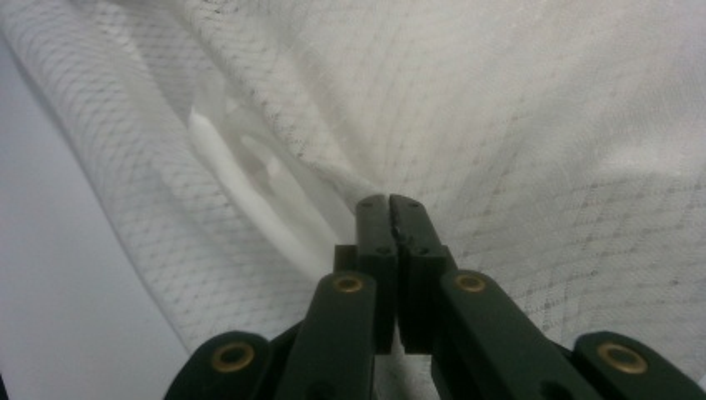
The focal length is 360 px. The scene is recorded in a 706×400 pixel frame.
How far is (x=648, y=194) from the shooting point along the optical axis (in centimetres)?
17.9

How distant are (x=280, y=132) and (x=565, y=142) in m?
0.146

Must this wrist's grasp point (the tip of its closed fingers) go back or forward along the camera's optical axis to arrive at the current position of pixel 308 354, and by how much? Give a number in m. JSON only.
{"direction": "back", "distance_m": 0.057}

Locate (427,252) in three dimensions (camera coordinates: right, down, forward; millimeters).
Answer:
(18, 13, 87)

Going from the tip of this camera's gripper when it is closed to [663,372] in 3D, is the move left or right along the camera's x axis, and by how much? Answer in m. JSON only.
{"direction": "right", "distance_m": 0.039}

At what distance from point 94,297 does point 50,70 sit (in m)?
0.118

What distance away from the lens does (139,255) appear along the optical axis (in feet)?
0.558

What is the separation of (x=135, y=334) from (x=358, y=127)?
0.458 feet

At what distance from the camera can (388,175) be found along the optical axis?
18.1cm

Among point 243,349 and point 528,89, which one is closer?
point 243,349

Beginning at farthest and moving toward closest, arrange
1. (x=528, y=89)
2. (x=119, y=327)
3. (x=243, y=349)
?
(x=528, y=89), (x=119, y=327), (x=243, y=349)

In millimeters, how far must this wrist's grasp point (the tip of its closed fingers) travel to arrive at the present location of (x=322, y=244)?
60

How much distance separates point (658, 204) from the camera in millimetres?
178

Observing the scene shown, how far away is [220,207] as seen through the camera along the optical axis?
17.3cm

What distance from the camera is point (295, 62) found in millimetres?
189

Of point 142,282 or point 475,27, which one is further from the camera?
point 475,27

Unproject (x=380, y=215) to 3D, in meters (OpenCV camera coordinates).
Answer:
(0.009, 0.005, 0.114)

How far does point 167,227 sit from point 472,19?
19.8cm

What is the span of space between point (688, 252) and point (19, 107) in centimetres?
35.1

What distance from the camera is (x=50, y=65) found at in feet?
0.602

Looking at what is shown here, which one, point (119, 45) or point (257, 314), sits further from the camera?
point (119, 45)

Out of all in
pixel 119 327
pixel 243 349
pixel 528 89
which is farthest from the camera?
pixel 528 89

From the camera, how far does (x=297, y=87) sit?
0.607 feet

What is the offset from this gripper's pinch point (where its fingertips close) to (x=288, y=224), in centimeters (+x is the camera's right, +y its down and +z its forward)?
(-3.8, 0.5, 5.7)

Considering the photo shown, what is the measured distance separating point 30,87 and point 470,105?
24.2cm

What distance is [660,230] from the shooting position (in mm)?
176

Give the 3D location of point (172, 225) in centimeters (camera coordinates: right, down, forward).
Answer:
(-8.6, 1.3, 17.3)
